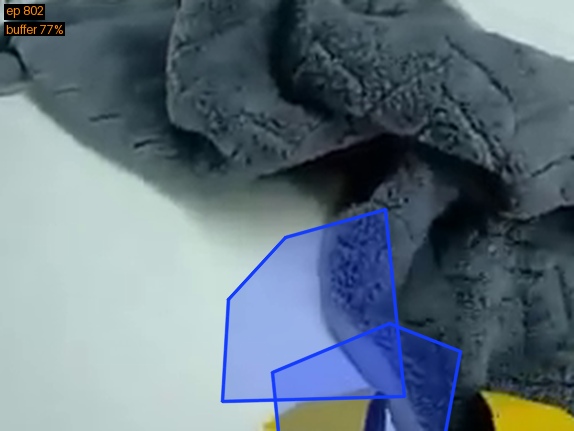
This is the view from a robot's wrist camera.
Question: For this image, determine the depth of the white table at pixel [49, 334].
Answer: 6.4 in

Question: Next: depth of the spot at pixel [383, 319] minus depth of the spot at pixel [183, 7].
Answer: -1.3 in

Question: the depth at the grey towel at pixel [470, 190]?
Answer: 6.0 in

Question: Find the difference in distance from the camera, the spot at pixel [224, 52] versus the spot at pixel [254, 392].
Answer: 1.3 in

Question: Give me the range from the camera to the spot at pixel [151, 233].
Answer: 7.7 in

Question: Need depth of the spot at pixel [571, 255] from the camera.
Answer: 5.6 in

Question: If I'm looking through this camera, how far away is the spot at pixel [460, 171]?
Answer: 5.9 in

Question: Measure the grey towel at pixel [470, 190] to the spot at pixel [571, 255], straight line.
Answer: 1.7 in

